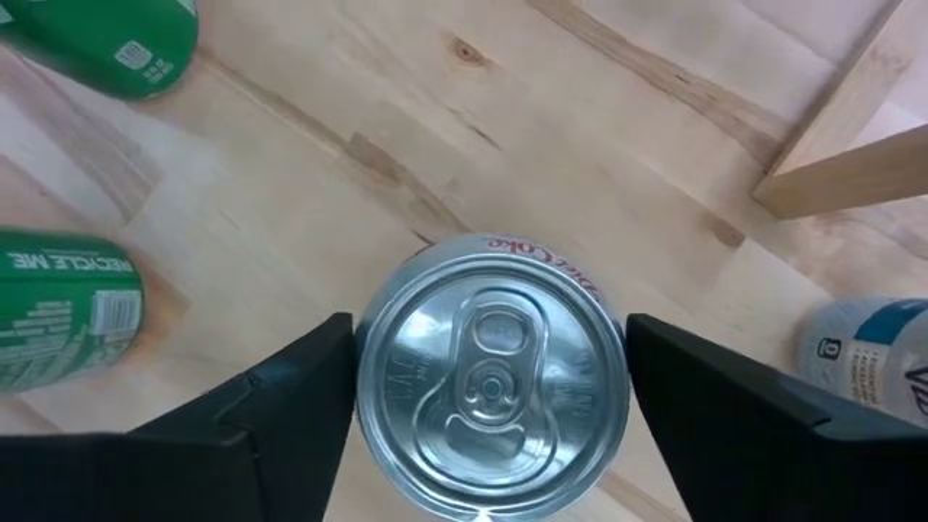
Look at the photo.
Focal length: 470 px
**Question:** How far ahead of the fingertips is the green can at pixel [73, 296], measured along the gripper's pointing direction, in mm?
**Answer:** 64

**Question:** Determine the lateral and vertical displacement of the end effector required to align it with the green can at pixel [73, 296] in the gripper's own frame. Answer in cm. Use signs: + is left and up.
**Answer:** [15.8, -2.0]

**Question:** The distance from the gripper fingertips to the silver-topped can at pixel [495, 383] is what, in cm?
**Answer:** 1.5

